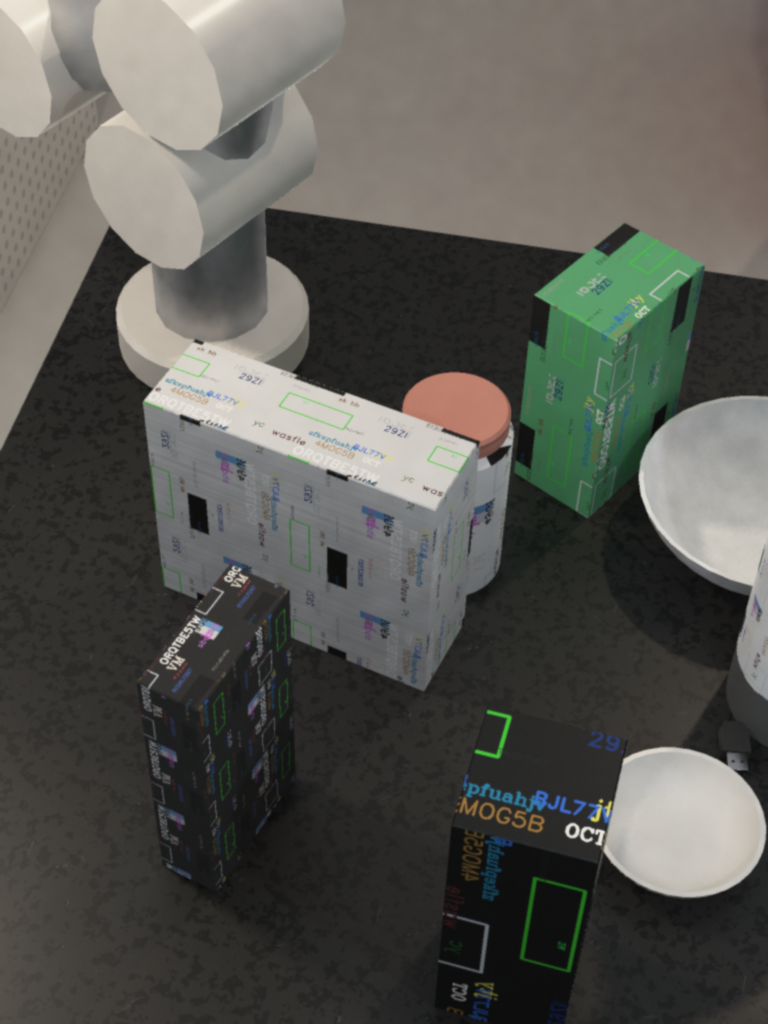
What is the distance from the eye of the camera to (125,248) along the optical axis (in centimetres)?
135.7

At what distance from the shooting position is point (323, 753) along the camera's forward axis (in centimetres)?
105.0

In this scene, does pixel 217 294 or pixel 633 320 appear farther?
pixel 217 294

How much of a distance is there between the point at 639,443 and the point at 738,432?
71 millimetres

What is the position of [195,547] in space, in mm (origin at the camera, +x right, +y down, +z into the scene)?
(-117, 22, 1086)

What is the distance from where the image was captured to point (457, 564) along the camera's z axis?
104.6 centimetres

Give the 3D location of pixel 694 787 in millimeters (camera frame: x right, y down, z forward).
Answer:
(182, 162, 1028)

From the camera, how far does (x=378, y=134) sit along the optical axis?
2770 millimetres

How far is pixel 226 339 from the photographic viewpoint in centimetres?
123.9

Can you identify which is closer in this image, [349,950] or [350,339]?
[349,950]

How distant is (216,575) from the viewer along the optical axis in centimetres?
109.7

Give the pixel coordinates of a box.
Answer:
(220,725)

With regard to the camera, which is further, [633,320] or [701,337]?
[701,337]

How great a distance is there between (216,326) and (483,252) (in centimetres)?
24.8

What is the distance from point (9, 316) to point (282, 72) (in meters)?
1.481

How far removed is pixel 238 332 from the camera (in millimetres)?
1239

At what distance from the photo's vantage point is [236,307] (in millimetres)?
1221

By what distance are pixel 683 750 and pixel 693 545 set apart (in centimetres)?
17.9
